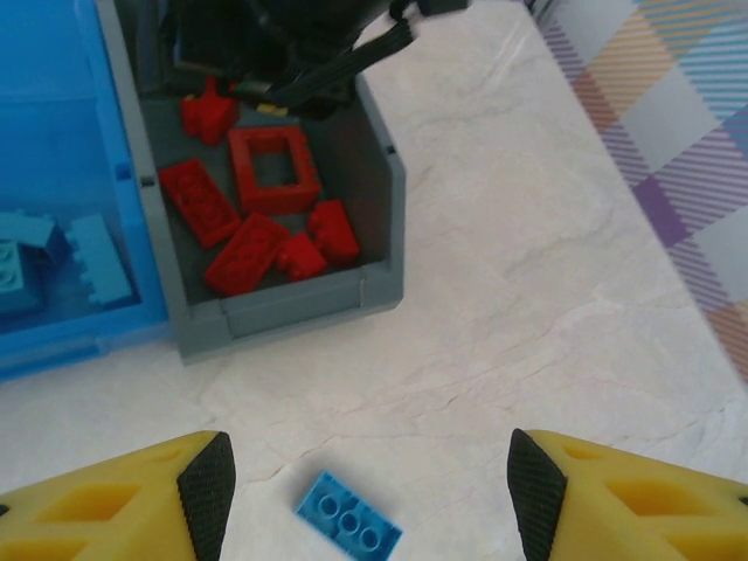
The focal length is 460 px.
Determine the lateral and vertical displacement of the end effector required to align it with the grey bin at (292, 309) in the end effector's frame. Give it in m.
left by 0.048 m, down by 0.072 m
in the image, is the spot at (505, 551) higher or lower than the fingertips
lower
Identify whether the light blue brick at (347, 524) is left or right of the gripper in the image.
left
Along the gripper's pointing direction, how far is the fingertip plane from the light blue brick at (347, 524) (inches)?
4.8 in
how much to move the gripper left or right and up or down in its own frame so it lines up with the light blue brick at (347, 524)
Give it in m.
left by 0.013 m, down by 0.187 m
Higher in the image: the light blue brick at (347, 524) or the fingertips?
the fingertips
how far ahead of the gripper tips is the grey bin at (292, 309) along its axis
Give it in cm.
18.8 cm
